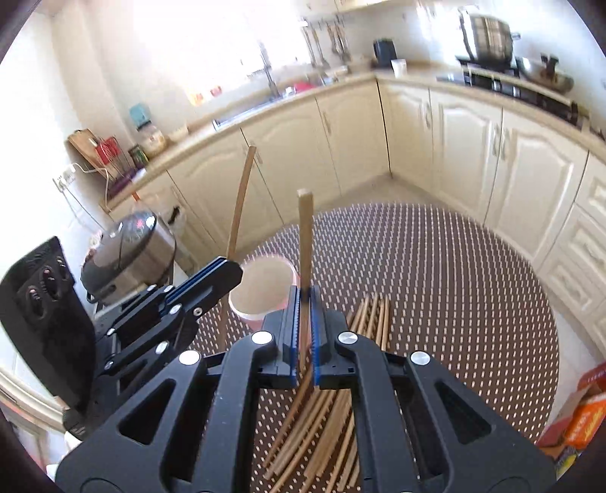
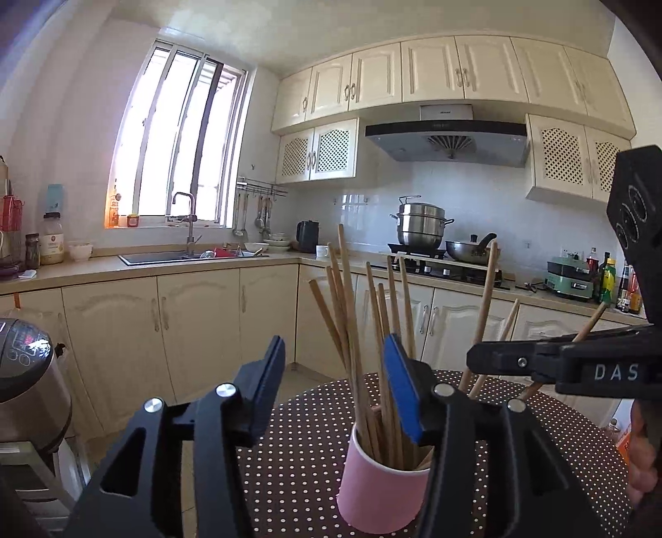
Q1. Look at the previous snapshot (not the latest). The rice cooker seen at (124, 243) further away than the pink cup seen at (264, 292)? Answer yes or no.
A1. yes

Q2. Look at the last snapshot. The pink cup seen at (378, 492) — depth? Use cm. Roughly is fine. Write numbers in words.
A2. thirteen centimetres

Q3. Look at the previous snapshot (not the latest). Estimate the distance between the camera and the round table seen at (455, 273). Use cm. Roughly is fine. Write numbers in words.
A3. twenty-nine centimetres

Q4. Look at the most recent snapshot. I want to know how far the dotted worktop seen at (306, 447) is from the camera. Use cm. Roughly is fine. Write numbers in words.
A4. twenty-six centimetres

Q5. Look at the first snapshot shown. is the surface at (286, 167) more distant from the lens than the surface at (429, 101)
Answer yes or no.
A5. yes

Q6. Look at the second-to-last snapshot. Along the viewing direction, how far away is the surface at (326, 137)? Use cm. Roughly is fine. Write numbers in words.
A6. one hundred twenty-eight centimetres

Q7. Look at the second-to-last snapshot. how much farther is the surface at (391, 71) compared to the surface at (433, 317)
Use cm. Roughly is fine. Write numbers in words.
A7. ninety-six centimetres

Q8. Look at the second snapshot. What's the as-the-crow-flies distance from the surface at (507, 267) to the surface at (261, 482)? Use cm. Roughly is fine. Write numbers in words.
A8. one hundred seventy-six centimetres

